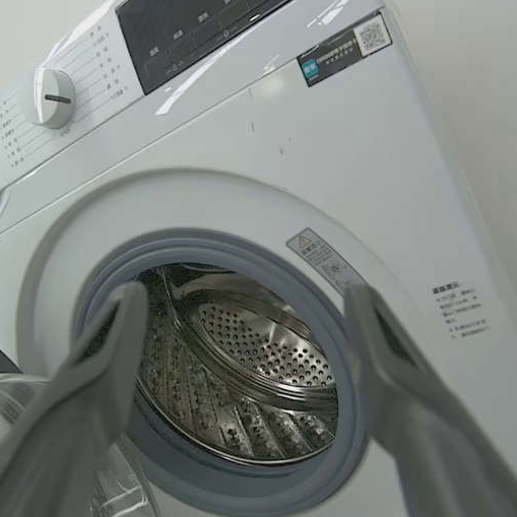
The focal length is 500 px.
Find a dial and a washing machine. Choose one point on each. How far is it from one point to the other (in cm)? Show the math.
Dial: at (51, 101), depth ≈ 46.0 cm
Washing machine: at (204, 170), depth ≈ 43.1 cm
Difference in the image plane ≈ 15.8 cm
Depth difference = 46.0 - 43.1 = 2.9 cm
Distance = √(difference in the image plane² + depth difference²) = √(15.8² + 2.9²) = 16.1 cm
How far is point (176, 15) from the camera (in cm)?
40.7
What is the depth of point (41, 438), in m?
0.073
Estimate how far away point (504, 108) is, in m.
0.839
